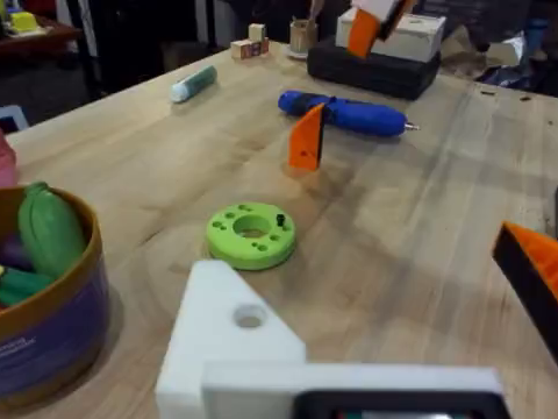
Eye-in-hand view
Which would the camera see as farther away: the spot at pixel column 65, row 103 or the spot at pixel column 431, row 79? The spot at pixel column 65, row 103
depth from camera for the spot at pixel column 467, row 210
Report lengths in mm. 494 millimeters
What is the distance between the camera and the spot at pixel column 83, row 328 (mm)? 282 millimeters
